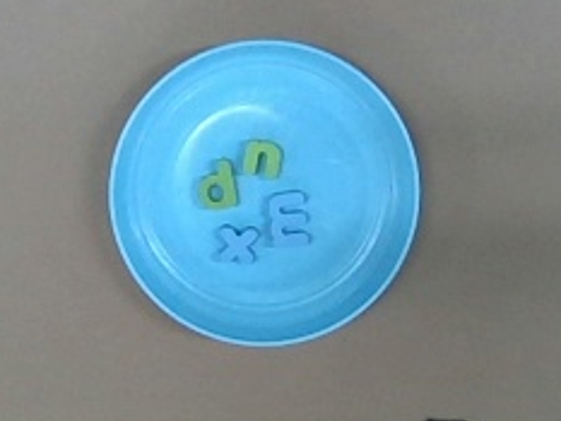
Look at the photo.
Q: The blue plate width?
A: about 7.9 inches
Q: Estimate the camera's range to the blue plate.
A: about 24.5 inches
